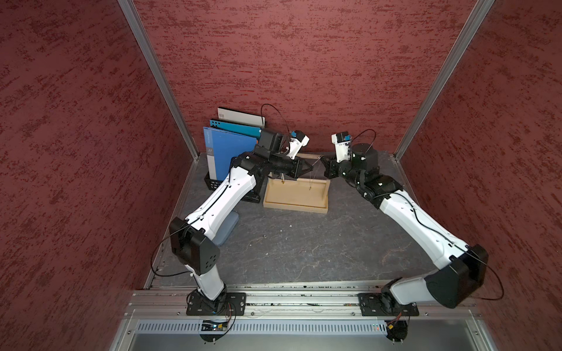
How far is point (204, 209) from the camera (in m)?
0.473
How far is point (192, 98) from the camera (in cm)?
99.3
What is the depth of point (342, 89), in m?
0.949
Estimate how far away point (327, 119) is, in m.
1.092
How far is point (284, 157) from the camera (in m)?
0.660
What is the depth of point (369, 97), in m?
0.986
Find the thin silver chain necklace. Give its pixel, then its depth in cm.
(311, 181), 93.4 cm
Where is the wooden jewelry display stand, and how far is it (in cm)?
(310, 195), 104.5 cm
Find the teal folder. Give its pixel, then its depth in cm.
(254, 131), 93.4 cm
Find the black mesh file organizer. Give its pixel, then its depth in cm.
(253, 196), 102.5 cm
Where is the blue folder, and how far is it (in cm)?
(220, 144), 90.1 cm
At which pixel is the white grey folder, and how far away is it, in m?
(232, 116), 1.008 m
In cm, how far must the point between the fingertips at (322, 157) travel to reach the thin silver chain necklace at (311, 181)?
19.3
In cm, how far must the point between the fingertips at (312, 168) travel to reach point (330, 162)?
9.5
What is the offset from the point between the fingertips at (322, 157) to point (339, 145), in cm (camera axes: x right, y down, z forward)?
3.8, -3.2, -9.8
